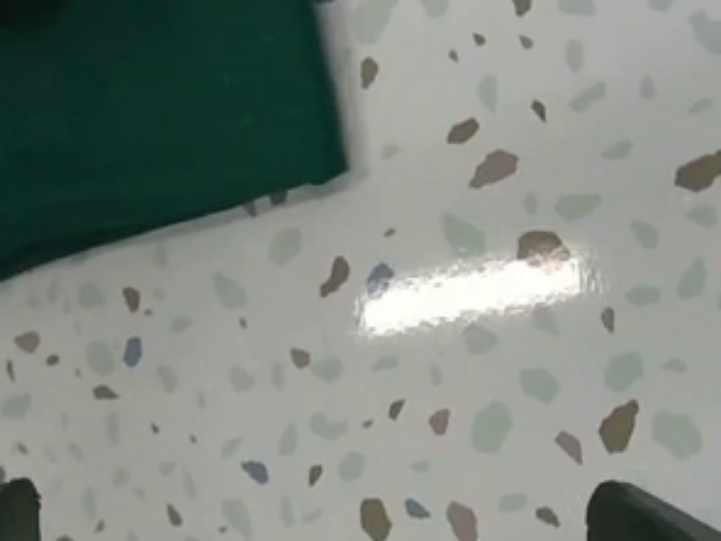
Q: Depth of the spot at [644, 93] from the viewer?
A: 347 millimeters
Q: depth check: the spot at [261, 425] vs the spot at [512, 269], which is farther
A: The spot at [261, 425]
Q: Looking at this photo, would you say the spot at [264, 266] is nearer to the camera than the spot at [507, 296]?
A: No
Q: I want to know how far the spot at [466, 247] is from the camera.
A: 378 millimeters
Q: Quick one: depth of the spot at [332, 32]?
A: 419 millimeters
